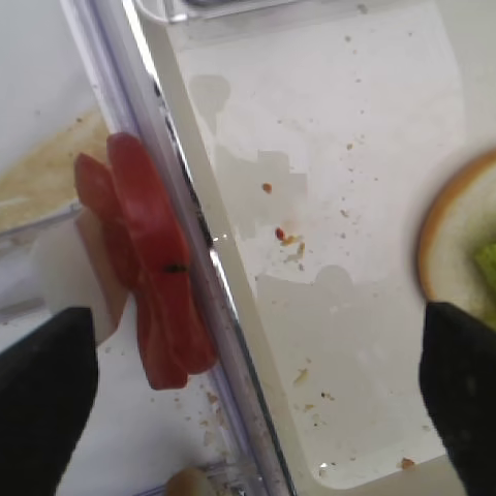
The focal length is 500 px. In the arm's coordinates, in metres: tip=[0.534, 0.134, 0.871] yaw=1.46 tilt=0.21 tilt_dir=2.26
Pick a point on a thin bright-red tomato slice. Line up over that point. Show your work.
Thin bright-red tomato slice: pixel (159, 243)
Going straight down, the gripper lands at: (223, 244)
Gap right in the picture ~ -0.025 m
Gap up in the picture ~ 0.014 m
Picture right, in the arm's axes = (cos(yaw), sin(yaw)) = (cos(1.46), sin(1.46)) = (0.111, 0.994)
Picture up, in the arm's axes = (-sin(yaw), cos(yaw)) = (-0.994, 0.111)
Move = gap right * picture right + gap up * picture up = -0.025 * (0.111, 0.994) + 0.014 * (-0.994, 0.111) = (-0.017, -0.023) m
New position = tip + move = (0.534, 0.134) + (-0.017, -0.023) = (0.517, 0.111) m
Length of the move = sqrt((-0.017)**2 + (-0.023)**2) = 0.029 m
Already lined up (within 0.02 m)? 0.029 >= 0.02, so no
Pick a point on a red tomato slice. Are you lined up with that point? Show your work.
Red tomato slice: pixel (93, 178)
Going straight down, the gripper lands at: (223, 244)
Gap right in the picture ~ -0.046 m
Gap up in the picture ~ 0.033 m
Picture right, in the arm's axes = (cos(yaw), sin(yaw)) = (cos(1.46), sin(1.46)) = (0.111, 0.994)
Picture up, in the arm's axes = (-sin(yaw), cos(yaw)) = (-0.994, 0.111)
Move = gap right * picture right + gap up * picture up = -0.046 * (0.111, 0.994) + 0.033 * (-0.994, 0.111) = (-0.038, -0.042) m
New position = tip + move = (0.534, 0.134) + (-0.038, -0.042) = (0.496, 0.092) m
Length of the move = sqrt((-0.038)**2 + (-0.042)**2) = 0.057 m
Lined up (within 0.02 m)? 0.057 >= 0.02, so no
